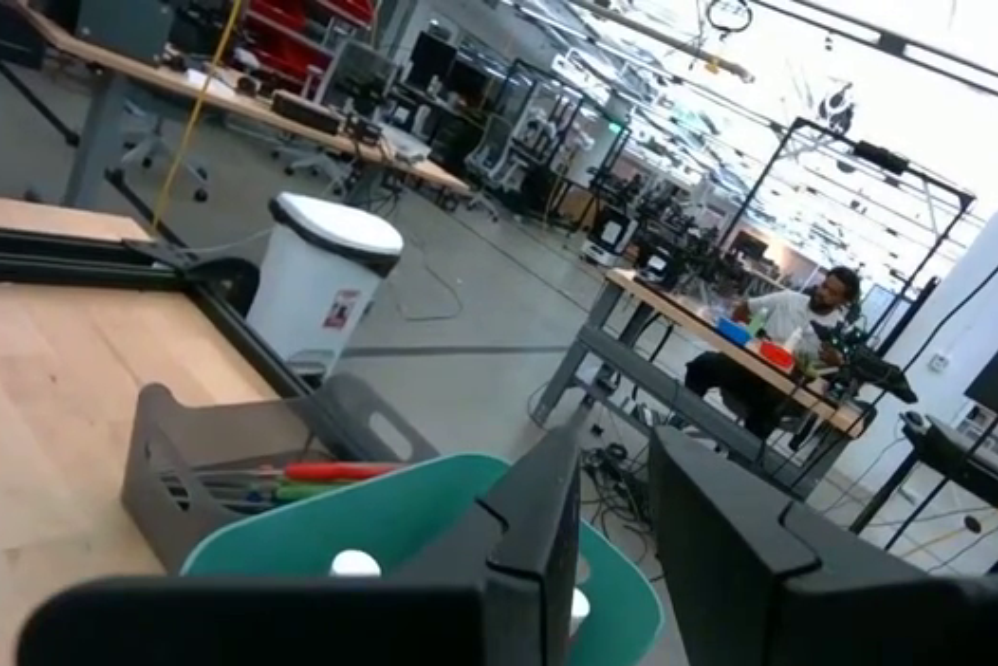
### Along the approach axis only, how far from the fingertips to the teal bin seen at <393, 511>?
24.6 cm.

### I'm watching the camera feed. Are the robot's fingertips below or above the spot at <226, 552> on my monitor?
Above.

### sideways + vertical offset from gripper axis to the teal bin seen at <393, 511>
11.6 cm to the left and 19.0 cm down.

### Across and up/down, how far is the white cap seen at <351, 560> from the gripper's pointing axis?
12.0 cm to the left and 17.2 cm down.

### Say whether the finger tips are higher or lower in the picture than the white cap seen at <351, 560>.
Higher.

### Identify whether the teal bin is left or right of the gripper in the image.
Left.

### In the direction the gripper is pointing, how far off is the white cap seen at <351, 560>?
17.5 cm.

